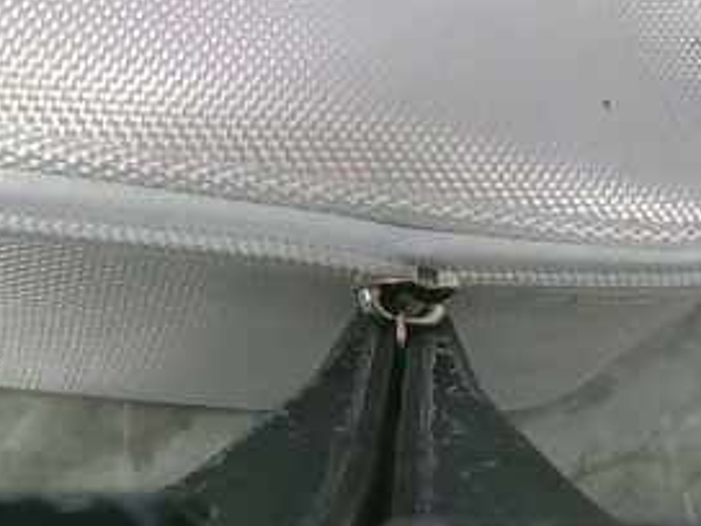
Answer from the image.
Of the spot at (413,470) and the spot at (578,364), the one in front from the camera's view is the spot at (413,470).
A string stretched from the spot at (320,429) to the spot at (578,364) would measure 10 centimeters.
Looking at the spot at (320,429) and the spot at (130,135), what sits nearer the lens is the spot at (320,429).
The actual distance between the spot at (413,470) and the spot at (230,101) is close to 6 centimeters.
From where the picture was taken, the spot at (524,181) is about 14 centimeters away.
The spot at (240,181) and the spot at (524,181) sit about 4 centimeters from each other.
